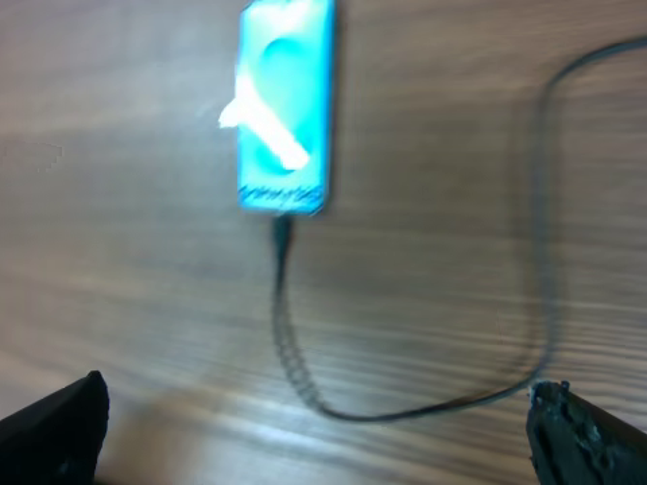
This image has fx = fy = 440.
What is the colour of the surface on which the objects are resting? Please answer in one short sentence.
The surface is brown.

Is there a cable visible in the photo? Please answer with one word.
Yes

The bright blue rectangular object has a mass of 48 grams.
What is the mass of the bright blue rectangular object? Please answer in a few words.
48 grams

Which one's further back, the spot at x=285, y=104 or point x=163, y=191?
point x=163, y=191

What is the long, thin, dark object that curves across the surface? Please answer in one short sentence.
It is a cable.

